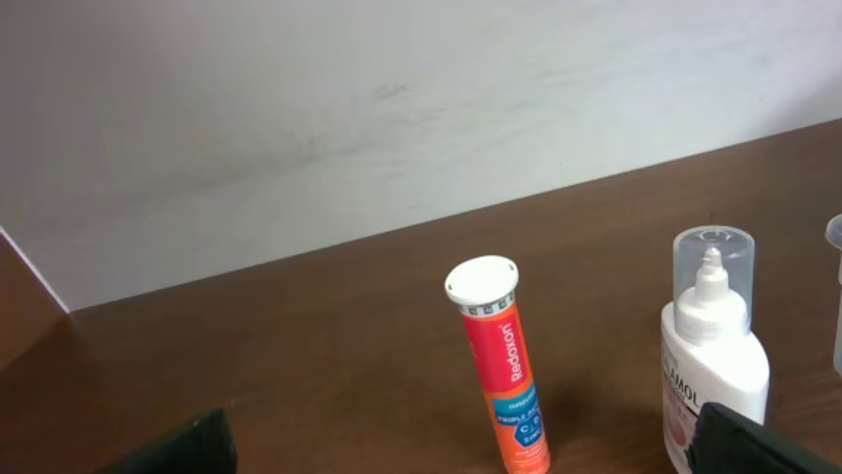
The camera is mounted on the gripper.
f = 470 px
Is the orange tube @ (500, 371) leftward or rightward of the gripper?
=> right
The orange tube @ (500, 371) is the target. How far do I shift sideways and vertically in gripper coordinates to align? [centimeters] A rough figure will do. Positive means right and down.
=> 2, 8
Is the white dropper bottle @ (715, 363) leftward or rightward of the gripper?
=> right
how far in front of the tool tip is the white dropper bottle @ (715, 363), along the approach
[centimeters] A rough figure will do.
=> 9
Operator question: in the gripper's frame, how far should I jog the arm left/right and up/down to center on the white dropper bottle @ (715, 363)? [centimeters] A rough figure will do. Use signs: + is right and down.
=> 11, 5
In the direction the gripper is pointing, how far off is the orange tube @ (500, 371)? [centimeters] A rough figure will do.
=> 11
